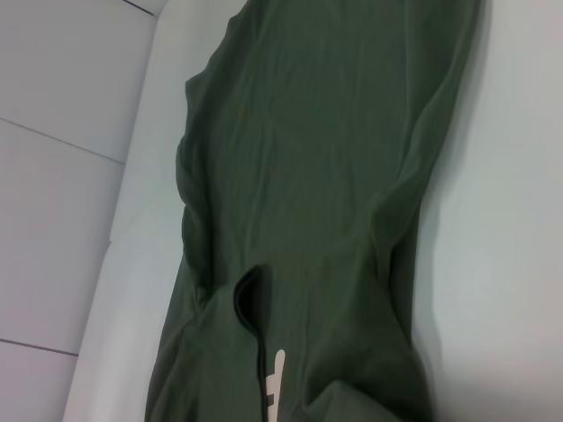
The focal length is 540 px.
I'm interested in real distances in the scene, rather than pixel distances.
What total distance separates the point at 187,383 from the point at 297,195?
19.2 cm

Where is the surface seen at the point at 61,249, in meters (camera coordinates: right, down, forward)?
(-0.394, 0.070, 0.990)

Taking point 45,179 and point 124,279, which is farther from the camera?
point 45,179

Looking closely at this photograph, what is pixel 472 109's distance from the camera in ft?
0.959

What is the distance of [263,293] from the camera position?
1.405 ft

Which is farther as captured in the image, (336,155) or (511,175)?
(336,155)

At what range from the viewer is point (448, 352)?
258mm

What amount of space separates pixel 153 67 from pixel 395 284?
1003 millimetres

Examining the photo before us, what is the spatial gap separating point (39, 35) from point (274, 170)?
2.737 feet

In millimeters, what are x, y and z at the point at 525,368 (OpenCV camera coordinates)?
(98, 64, 222)

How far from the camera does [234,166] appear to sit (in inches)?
22.13

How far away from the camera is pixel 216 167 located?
1.997 ft

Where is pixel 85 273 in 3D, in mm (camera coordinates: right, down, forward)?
(-357, 113, 1001)

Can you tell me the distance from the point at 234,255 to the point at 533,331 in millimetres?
311

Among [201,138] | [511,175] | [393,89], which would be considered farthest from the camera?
[201,138]

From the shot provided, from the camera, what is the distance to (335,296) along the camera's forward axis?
34.2cm

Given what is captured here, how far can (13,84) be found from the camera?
3.381 feet

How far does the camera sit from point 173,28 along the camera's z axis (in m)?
1.109

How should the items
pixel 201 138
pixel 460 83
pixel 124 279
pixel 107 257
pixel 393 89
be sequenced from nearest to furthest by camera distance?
pixel 460 83
pixel 393 89
pixel 201 138
pixel 124 279
pixel 107 257

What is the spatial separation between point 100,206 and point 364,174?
808 millimetres

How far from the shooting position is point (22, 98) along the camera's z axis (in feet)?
3.390

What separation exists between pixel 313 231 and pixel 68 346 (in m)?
0.710
